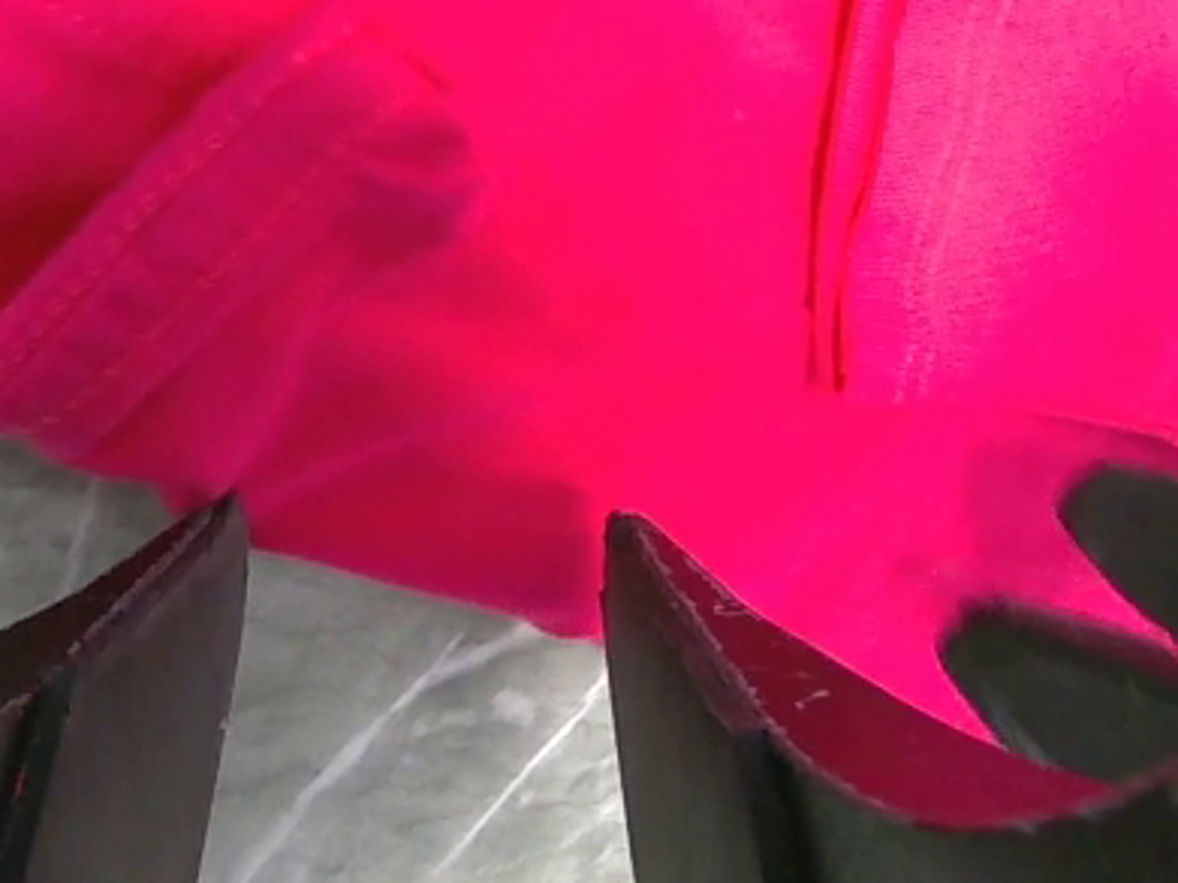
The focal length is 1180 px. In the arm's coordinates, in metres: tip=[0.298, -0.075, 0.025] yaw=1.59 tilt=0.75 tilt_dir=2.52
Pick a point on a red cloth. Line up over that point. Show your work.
Red cloth: pixel (516, 97)
Spot straight below the gripper: (390, 507)
Error right in the picture: about 0.014 m
Error up in the picture: about 0.053 m
Picture right, in the arm's axes = (cos(yaw), sin(yaw)) = (cos(1.59), sin(1.59)) = (-0.019, 1.000)
Picture up, in the arm's axes = (-sin(yaw), cos(yaw)) = (-1.000, -0.019)
Move = error right * picture right + error up * picture up = 0.014 * (-0.019, 1.000) + 0.053 * (-1.000, -0.019) = (-0.053, 0.013) m
Target = tip + move = (0.298, -0.075) + (-0.053, 0.013) = (0.245, -0.062) m
Distance to move = sqrt((-0.053)^2 + 0.013^2) = 0.055 m
Lined up before the move (within 0.02 m)? 0.055 >= 0.02, so no
